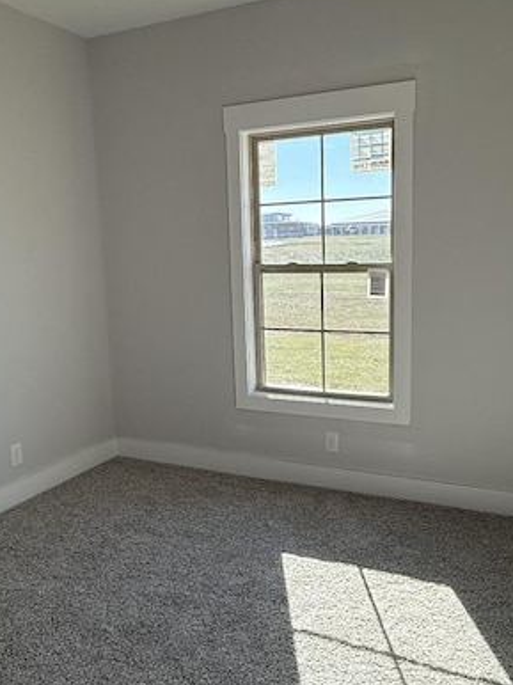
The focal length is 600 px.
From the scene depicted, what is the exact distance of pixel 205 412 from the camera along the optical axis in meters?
3.76

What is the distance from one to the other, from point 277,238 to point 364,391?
1003mm

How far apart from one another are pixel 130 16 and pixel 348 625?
10.7ft

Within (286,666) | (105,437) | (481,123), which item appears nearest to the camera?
(286,666)

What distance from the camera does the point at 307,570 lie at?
2.61 metres

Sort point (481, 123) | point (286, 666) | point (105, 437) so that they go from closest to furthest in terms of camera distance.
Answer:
point (286, 666)
point (481, 123)
point (105, 437)

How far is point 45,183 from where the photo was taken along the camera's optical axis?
345cm

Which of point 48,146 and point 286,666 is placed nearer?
point 286,666

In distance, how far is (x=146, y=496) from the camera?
344 centimetres

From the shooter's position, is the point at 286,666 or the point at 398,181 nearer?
the point at 286,666

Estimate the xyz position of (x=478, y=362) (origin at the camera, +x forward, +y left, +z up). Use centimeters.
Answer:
(297, -110, -10)

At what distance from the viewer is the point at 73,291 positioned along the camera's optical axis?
3.71 meters

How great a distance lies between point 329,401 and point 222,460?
813mm

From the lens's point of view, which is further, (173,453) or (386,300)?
(173,453)

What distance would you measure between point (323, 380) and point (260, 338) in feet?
1.52

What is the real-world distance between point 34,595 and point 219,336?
5.58ft

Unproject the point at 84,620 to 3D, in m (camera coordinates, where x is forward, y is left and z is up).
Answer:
(2.33, 0.66, -1.07)

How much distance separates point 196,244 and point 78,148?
937 millimetres

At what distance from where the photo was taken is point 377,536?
2866mm

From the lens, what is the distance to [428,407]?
311cm

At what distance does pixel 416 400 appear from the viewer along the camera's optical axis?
123 inches

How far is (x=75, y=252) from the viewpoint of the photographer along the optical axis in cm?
369

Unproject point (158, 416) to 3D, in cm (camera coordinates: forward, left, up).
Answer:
(392, 63, -48)
